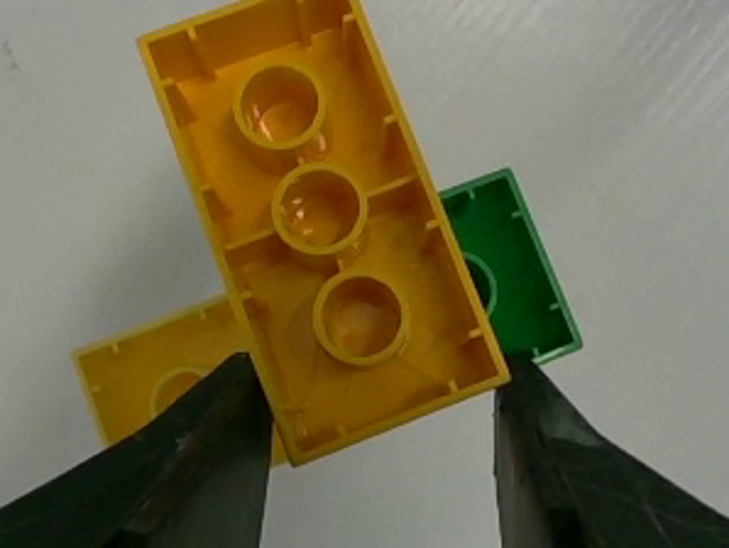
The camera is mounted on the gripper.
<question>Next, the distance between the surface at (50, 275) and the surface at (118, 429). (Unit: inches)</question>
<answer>4.1 in</answer>
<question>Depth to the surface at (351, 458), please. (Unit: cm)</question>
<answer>27.6 cm</answer>
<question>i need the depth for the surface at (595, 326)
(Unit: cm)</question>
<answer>26.5 cm</answer>
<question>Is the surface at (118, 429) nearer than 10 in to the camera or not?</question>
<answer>yes</answer>
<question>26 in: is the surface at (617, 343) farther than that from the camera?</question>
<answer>no</answer>
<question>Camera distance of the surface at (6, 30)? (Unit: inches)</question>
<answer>10.0 in</answer>
